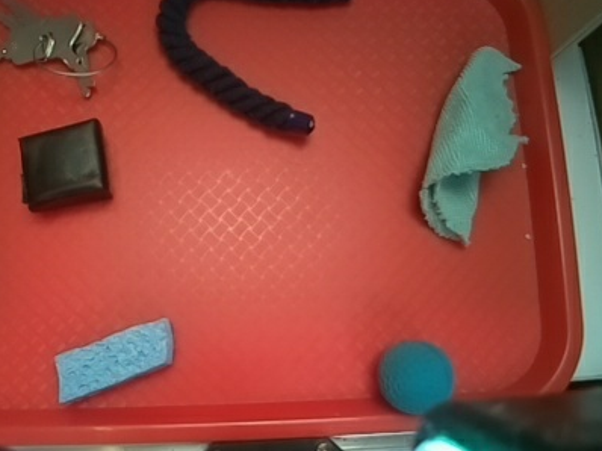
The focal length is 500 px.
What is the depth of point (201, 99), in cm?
30.5
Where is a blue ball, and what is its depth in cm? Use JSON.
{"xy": [415, 368], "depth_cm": 27.4}
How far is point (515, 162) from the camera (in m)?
0.303
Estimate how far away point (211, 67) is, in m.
0.298
